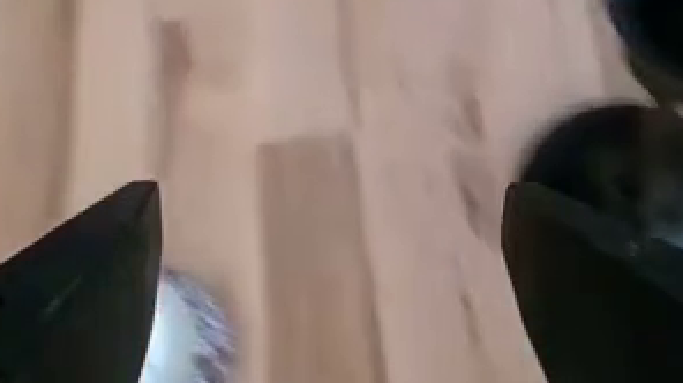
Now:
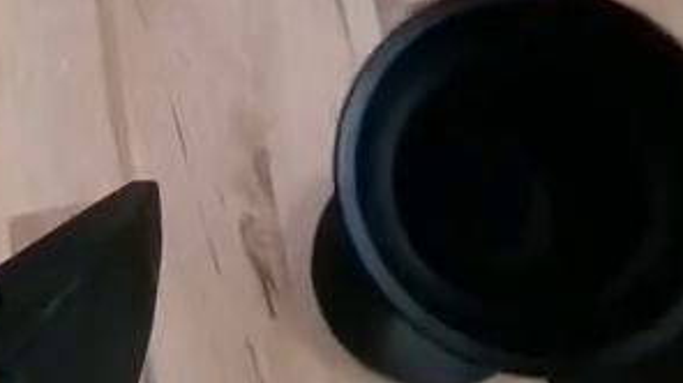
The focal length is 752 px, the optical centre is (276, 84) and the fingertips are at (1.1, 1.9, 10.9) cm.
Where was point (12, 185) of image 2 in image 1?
[261, 120]
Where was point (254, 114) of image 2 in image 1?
[467, 68]
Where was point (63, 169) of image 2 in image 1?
[304, 109]
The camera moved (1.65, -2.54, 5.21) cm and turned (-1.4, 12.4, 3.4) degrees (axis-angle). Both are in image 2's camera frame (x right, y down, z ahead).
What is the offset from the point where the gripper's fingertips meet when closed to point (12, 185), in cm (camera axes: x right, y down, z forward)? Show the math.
Match in image 1: (261, 120)
Lens distortion: small
Without the rotation = (261, 120) rotated by (1.4, -12.4, -3.4) degrees = (97, 108)
Disparity in x = 97 - 12 = 85 px
Pixels from centre = 97 - 276 = -179 px
Depth = (focal length * move right - pixels from centre * move ahead) / disparity = (752 * 1.65 - (-179) * 5.21) / 85 = (1240.8 - (-932.59)) / 85 = 2173.39 / 85 = 25.6 cm
Right of the camera = (x - centre x) * depth / focal length = (12 - 276) * 25.6 / 752 = -9.0 cm
Down from the camera = (y - centre y) * depth / focal length = (185 - 84) * 25.6 / 752 = 3.4 cm
Offset = (right, down, depth) - fingertips = (-9.0, 3.4, 25.6) - (1.1, 1.9, 10.9) = (-10.1, 1.5, 14.7) cm
Would closing now pinch that exact spot? no
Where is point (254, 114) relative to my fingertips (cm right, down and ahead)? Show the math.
Match in image 1: (467, 68)
Lens distortion: small
Without the rotation = (467, 68) rotated by (1.4, -12.4, -3.4) degrees = (299, 44)
Disparity in y = 44 - 114 = -70 px
Pixels from centre = 44 - 84 = -40 px
Depth = (focal length * move down - pixels from centre * move ahead) / disparity = (752 * (-2.54) - (-40) * 5.21) / (-70) = (-1910.08 - (-208.4)) / (-70) = -1701.68 / (-70) = 24.3 cm
Right of the camera = (x - centre x) * depth / focal length = (254 - 276) * 24.3 / 752 = -0.7 cm
Down from the camera = (y - centre y) * depth / focal length = (114 - 84) * 24.3 / 752 = 1.0 cm
Offset = (right, down, depth) - fingertips = (-0.7, 1.0, 24.3) - (1.1, 1.9, 10.9) = (-1.8, -0.9, 13.4) cm
Would closing now pinch that exact spot? no
